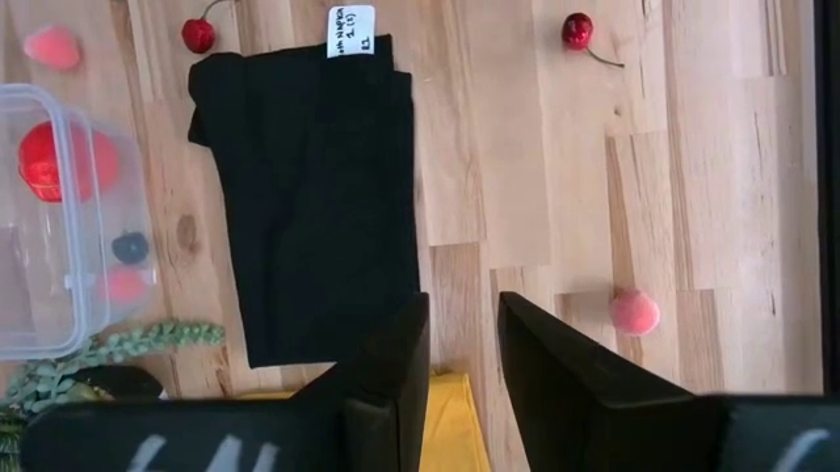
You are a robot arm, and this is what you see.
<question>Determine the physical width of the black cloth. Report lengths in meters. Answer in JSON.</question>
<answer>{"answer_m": 0.143}</answer>
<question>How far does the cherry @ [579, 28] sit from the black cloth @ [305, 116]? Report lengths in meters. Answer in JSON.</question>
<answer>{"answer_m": 0.201}</answer>
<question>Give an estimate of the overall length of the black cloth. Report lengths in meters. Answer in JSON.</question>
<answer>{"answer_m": 0.238}</answer>
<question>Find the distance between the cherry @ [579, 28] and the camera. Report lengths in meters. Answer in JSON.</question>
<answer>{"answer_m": 0.284}</answer>
